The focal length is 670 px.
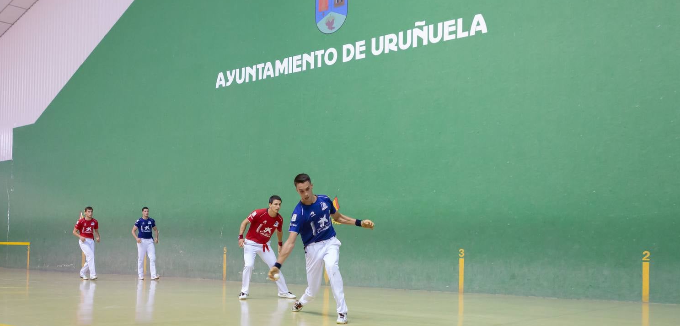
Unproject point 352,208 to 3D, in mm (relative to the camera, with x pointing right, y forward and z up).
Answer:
(242, 12937, -876)

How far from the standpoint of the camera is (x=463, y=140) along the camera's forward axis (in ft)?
38.1

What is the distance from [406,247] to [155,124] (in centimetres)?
797

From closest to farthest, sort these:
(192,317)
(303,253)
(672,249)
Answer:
(192,317) < (672,249) < (303,253)

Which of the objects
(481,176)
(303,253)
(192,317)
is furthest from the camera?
(303,253)

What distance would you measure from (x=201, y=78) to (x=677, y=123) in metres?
10.3

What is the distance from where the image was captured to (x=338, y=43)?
44.3 ft

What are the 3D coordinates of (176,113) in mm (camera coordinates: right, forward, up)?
(-4036, 16426, 1226)

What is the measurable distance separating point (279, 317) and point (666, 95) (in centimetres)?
642

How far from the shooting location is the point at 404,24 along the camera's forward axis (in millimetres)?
12533

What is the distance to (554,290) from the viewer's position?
10.4 meters

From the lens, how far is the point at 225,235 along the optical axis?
15030 mm

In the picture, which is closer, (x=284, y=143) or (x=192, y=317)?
(x=192, y=317)

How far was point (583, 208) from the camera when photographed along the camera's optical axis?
33.8ft

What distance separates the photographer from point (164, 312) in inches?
294

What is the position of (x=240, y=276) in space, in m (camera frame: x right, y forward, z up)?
(-2.16, 14.52, -2.47)

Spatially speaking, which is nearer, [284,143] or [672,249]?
[672,249]

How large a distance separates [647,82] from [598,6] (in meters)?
1.42

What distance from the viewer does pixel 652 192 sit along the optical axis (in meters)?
9.74

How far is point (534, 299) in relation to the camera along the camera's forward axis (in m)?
10.1

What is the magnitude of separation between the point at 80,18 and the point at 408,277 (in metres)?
13.2

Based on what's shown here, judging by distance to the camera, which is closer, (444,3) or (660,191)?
(660,191)

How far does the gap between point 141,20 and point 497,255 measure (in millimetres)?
11453
